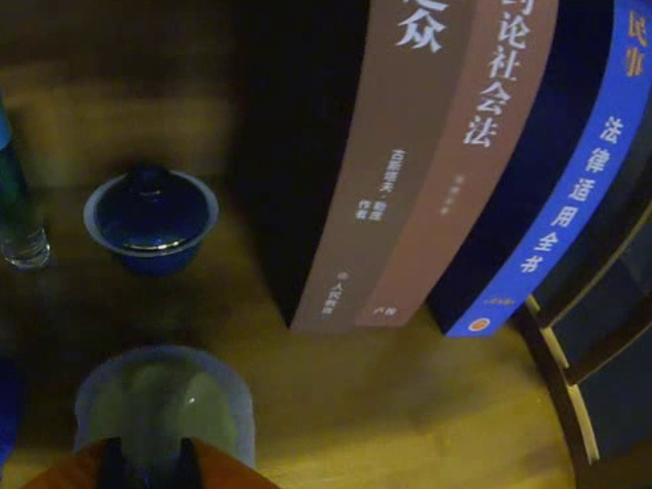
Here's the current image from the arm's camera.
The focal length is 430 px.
What distance is there between the dark blue lidded bowl located at (153,219) and the wooden countertop located at (395,428), in millimeters? Leave out the unit. 180
What's the camera's distance to the dark blue lidded bowl located at (153,219), in millimeters? Leave out the unit. 212
The spot at pixel (208,143): less than 180 millimetres from camera? (Y/N) N
What's the distance from my viewpoint to the wooden countertop located at (395,428), in millimeters? Leave out the unit. 210
